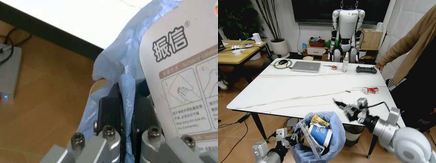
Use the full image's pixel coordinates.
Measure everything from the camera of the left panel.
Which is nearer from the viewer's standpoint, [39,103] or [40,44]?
[39,103]

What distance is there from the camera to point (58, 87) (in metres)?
1.03

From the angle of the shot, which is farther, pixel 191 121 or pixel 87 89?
pixel 87 89

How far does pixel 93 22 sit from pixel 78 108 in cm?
80.2

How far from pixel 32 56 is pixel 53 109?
0.32m

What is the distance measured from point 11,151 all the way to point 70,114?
342 mm

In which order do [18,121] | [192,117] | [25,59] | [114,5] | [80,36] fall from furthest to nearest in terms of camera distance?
1. [25,59]
2. [18,121]
3. [114,5]
4. [80,36]
5. [192,117]

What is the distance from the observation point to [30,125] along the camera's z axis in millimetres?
866

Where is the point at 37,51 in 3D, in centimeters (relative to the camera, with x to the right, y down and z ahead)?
(-49.1, -15.3, 107.4)

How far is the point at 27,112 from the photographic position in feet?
2.92

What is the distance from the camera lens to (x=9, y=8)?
0.776 ft

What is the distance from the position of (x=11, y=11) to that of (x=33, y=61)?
86.7 cm

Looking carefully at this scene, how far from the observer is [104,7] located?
0.29 metres

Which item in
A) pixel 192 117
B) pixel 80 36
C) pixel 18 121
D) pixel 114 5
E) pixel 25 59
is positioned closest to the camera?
pixel 192 117

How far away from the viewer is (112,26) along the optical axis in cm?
28.0

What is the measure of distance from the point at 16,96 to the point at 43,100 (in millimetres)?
154

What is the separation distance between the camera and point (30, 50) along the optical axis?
105.8 centimetres

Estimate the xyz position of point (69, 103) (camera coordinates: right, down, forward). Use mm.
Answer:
(-259, 111, 1012)

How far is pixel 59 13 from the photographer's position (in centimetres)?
24.2

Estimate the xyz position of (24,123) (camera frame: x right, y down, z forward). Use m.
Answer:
(-0.475, 0.178, 0.859)

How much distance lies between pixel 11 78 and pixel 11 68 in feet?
0.17

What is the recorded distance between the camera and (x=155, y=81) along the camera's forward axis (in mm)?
124

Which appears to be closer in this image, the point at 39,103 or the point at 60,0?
the point at 60,0
